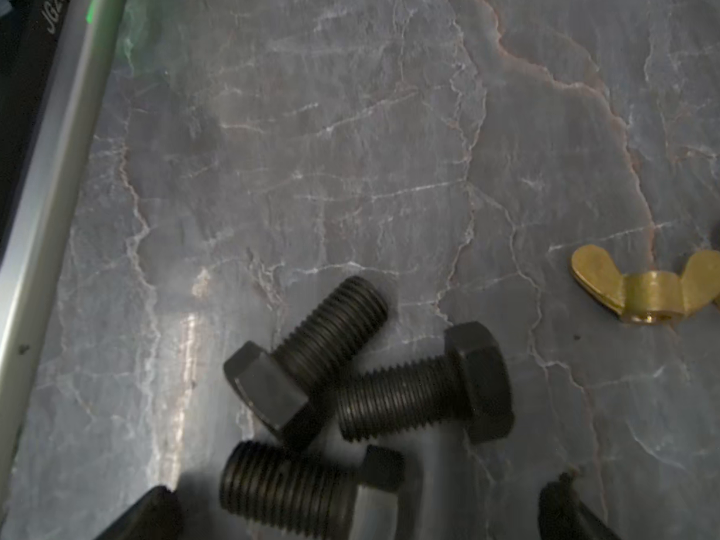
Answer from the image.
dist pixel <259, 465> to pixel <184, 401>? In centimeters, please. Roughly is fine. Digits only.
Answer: 3
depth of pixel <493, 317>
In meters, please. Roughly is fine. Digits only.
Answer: 0.12
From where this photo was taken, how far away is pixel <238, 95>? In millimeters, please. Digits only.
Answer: 129
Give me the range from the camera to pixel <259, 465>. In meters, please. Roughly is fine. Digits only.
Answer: 0.09
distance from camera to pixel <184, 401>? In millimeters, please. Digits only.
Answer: 102
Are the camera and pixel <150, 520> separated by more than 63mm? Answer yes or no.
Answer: yes
